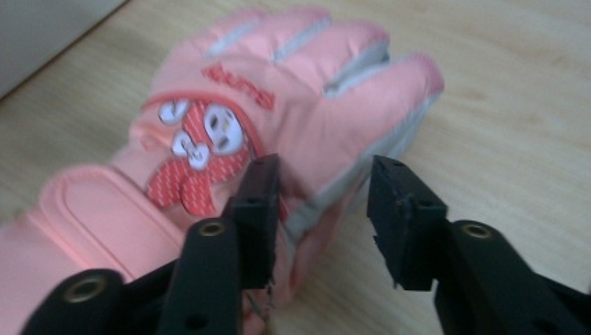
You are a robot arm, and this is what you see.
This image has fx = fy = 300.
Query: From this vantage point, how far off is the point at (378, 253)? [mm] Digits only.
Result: 164
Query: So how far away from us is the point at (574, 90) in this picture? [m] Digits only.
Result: 0.209
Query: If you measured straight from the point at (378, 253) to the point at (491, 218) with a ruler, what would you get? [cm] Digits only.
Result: 6.9
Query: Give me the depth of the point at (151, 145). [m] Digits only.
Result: 0.110
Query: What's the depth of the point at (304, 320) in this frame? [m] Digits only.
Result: 0.151
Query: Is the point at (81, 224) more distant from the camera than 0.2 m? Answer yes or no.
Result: no
